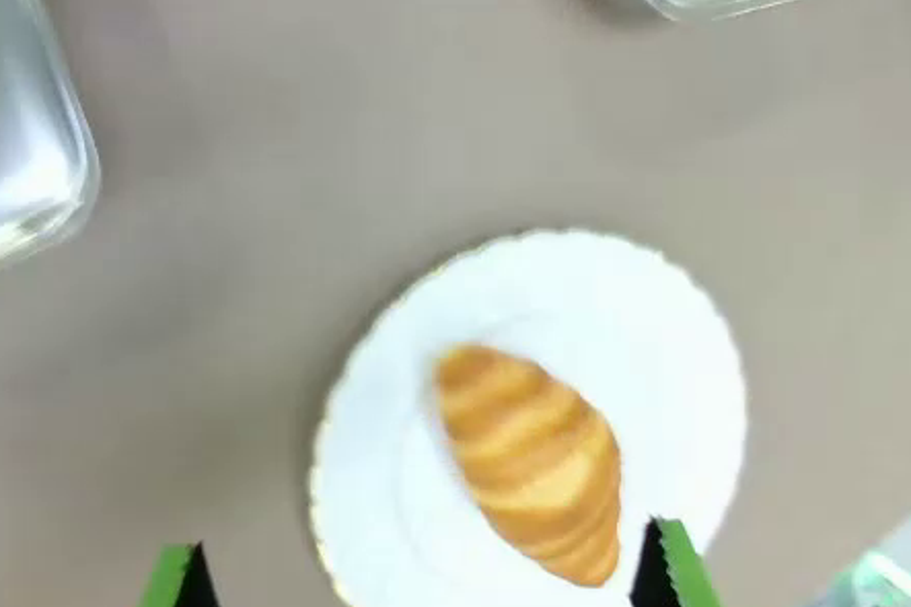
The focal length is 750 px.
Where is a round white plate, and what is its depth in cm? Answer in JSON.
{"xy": [387, 527], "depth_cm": 32.6}
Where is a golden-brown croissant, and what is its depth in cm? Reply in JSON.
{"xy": [531, 459], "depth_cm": 29.9}
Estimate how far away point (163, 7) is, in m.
0.27
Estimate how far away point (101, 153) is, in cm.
27.9
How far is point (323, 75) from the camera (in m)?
0.29
